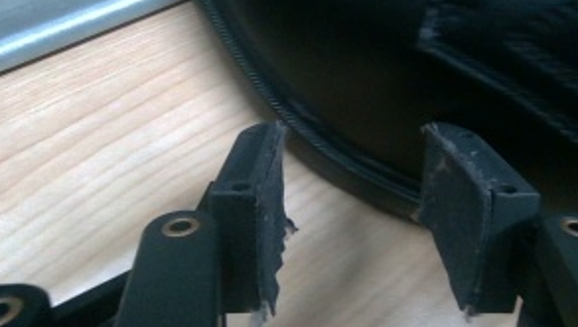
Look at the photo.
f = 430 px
distance from camera to the point at [44, 209]? No need to be exact.
Answer:
Approximately 5 inches.
The point at [28, 8] — depth? No need to be exact.
Answer:
Approximately 7 inches.
Of the two, the point at [235, 40] and the point at [502, 243], which is closest to the camera?
Answer:
The point at [502, 243].
In this photo, does the point at [137, 69] lie less than 10 inches from the point the shot was taken from?
Answer:
Yep.
Say how much deeper the point at [93, 85] sits than the point at [324, 249]. No need to be exact.
Answer:
Approximately 1 inch.
